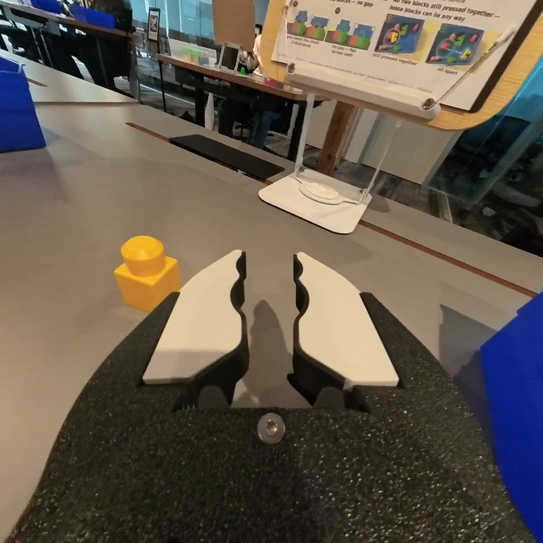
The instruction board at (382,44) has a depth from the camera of 28cm.
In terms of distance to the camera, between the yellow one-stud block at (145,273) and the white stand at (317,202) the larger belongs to the white stand.
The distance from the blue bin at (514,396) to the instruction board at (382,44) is 39cm.
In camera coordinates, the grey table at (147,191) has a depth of 32cm.
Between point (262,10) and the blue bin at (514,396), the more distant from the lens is point (262,10).
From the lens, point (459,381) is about 19cm away.
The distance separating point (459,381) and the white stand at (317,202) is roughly 30cm.
